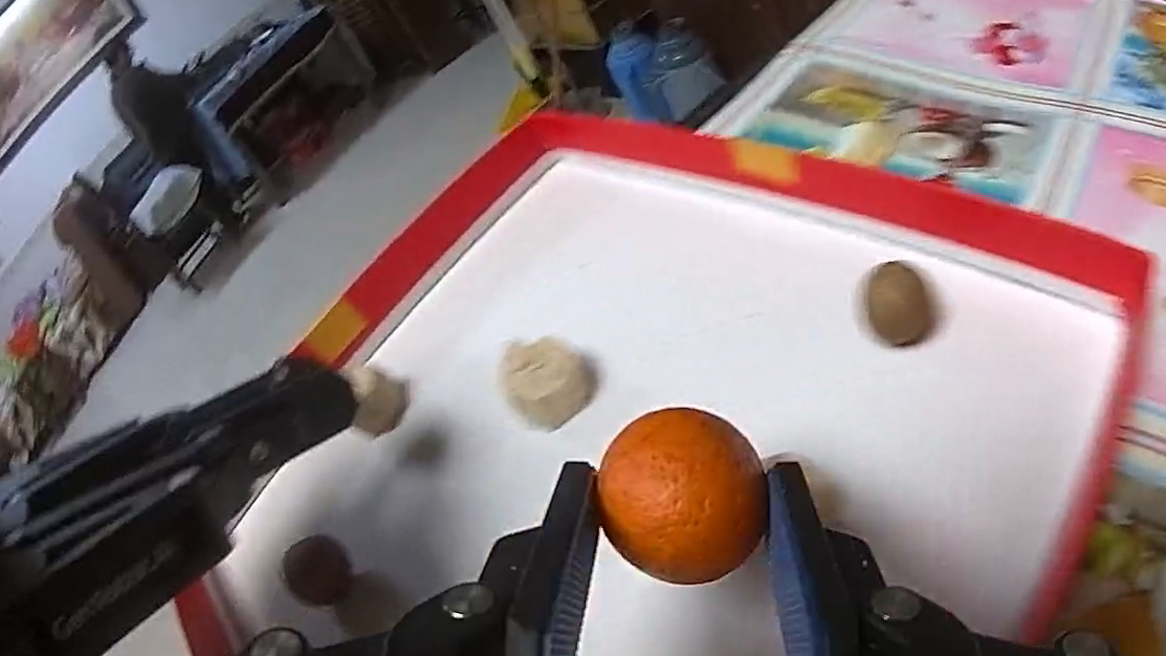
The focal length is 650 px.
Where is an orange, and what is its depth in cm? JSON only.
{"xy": [682, 509], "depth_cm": 10.8}
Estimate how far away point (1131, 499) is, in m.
0.13
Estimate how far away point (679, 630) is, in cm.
14.6
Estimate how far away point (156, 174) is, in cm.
262.4
